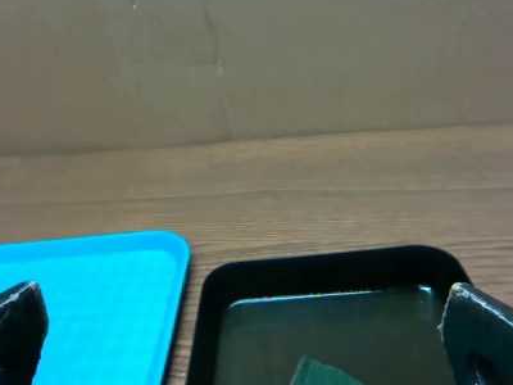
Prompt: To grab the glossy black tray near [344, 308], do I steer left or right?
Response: Right, as far as I can tell.

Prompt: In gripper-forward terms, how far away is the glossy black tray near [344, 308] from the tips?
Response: Around 16.7 cm forward.

